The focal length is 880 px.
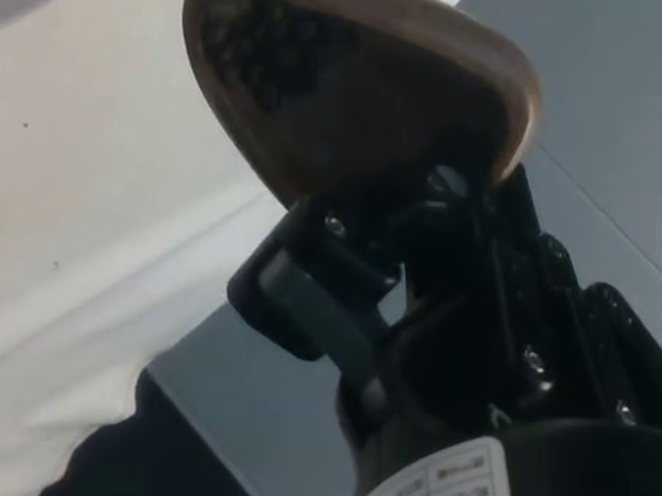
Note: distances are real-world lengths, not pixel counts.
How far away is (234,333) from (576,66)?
27.41 inches

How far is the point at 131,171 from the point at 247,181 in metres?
0.152

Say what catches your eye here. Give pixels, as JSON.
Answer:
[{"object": "tilted cup", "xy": [376, 79]}]

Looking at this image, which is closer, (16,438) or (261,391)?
(16,438)

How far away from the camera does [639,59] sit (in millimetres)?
1116

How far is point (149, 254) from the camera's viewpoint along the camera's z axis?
0.644 meters

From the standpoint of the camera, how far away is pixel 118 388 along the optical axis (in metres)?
0.856

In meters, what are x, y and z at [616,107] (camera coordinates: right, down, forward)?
(0.364, -0.179, 1.137)

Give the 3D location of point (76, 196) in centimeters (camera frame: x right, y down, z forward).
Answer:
(-14.2, -2.9, 50.6)

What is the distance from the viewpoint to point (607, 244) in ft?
3.810

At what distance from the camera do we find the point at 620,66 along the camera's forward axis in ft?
3.701

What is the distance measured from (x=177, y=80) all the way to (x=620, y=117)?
2.613ft

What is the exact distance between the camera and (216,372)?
151.9 cm

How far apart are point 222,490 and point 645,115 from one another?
91.0cm

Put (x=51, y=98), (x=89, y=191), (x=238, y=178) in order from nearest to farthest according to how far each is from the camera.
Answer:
1. (x=51, y=98)
2. (x=89, y=191)
3. (x=238, y=178)

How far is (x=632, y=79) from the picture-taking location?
1.123m

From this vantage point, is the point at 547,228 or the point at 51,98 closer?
the point at 51,98

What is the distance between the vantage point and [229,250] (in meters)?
0.740
